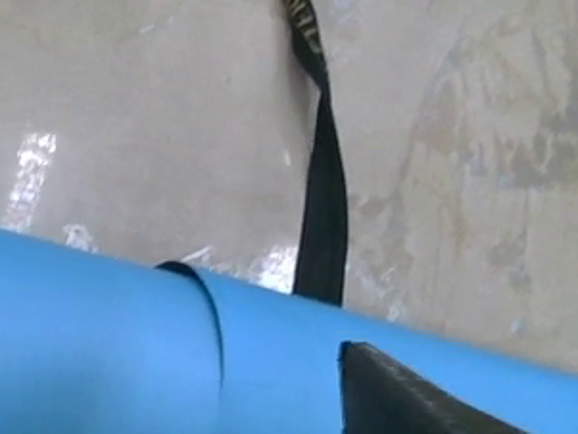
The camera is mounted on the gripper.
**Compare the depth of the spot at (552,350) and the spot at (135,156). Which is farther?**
spot at (552,350)

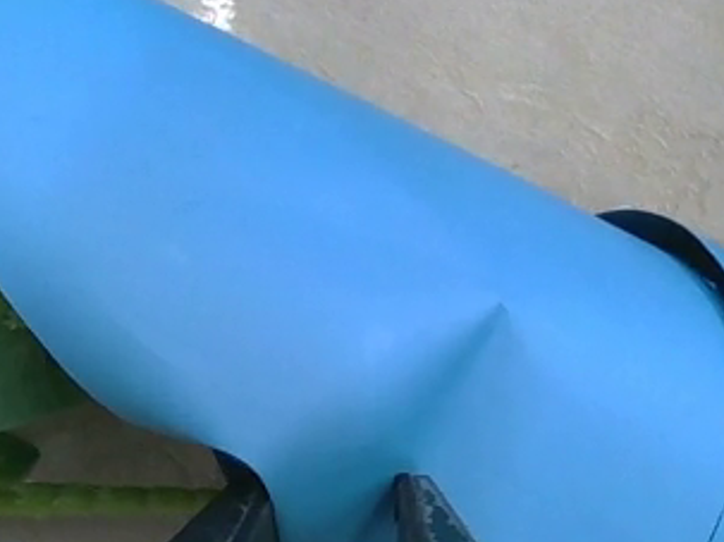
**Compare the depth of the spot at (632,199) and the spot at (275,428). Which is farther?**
spot at (632,199)

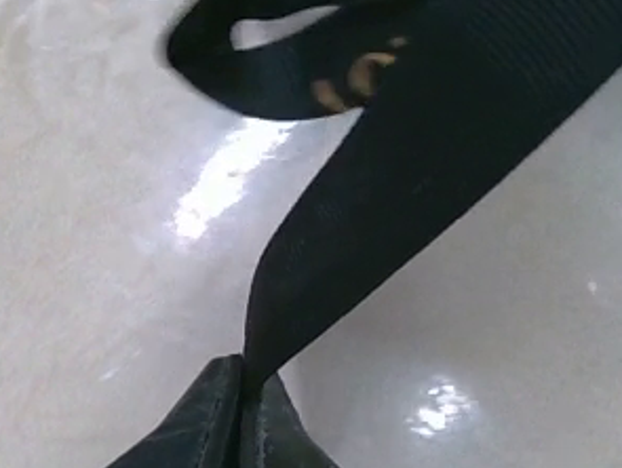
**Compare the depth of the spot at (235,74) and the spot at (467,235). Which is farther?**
spot at (467,235)

